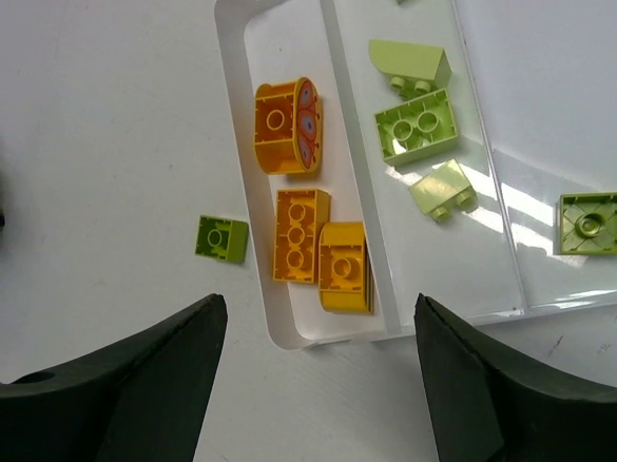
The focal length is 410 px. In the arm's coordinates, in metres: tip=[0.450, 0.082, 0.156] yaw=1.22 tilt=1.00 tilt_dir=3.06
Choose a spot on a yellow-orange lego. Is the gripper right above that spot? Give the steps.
Yellow-orange lego: pixel (303, 210)
Spot straight below the gripper: (407, 296)
Offset right in the image ≈ -0.071 m
Offset up in the image ≈ 0.060 m
Image right, in the arm's axes = (cos(yaw), sin(yaw)) = (cos(1.22), sin(1.22)) = (0.344, 0.939)
Image up, in the arm's axes = (-sin(yaw), cos(yaw)) = (-0.939, 0.344)
Move = offset right × image right + offset up × image up = -0.071 × (0.344, 0.939) + 0.060 × (-0.939, 0.344) = (-0.081, -0.046) m
Goal = tip + move = (0.450, 0.082) + (-0.081, -0.046) = (0.369, 0.036) m
Length of the move = √((-0.081)² + (-0.046)²) = 0.093 m
Lined up (within 0.02 m)? 0.093 ≥ 0.02, so no
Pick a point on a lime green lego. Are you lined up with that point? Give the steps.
Lime green lego: pixel (594, 220)
Spot straight below the gripper: (407, 296)
Offset right in the image ≈ 0.106 m
Offset up in the image ≈ 0.042 m
Image right, in the arm's axes = (cos(yaw), sin(yaw)) = (cos(1.22), sin(1.22)) = (0.344, 0.939)
Image up, in the arm's axes = (-sin(yaw), cos(yaw)) = (-0.939, 0.344)
Move = offset right × image right + offset up × image up = 0.106 × (0.344, 0.939) + 0.042 × (-0.939, 0.344) = (-0.003, 0.114) m
Goal = tip + move = (0.450, 0.082) + (-0.003, 0.114) = (0.447, 0.196) m
Length of the move = √((-0.003)² + 0.114²) = 0.114 m
Lined up (within 0.02 m)? 0.114 ≥ 0.02, so no
